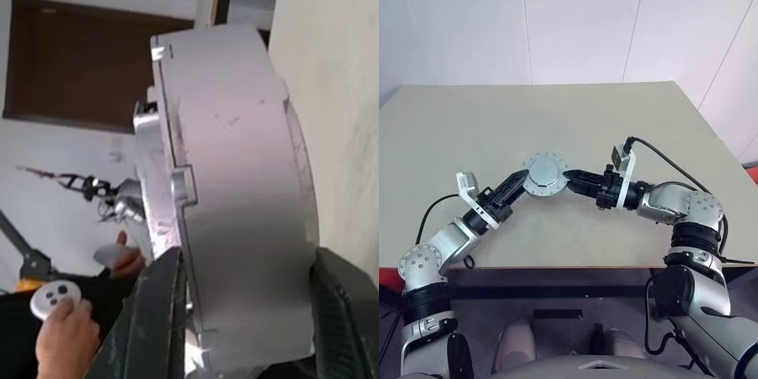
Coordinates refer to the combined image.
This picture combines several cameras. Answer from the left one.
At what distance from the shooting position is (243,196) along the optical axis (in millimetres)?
94

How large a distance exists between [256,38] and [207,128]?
2.7 centimetres

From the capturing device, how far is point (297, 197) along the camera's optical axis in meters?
0.094

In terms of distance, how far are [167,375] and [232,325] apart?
0.036 meters

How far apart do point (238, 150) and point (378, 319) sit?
0.037 metres

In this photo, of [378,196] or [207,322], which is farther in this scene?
[378,196]

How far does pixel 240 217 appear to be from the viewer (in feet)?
0.309

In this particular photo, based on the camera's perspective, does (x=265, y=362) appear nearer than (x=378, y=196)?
Yes

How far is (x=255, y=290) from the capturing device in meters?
0.099

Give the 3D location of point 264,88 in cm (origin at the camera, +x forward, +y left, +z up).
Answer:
(10.1, -1.4, 2.0)

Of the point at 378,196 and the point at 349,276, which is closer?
the point at 349,276

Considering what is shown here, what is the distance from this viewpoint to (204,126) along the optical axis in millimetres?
97

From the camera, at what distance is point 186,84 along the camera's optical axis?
0.103 metres

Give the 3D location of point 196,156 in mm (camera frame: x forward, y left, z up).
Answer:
(95, -1, 6)

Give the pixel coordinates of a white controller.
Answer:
(58,299)

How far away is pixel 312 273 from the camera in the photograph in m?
0.096

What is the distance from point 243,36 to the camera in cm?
11.1
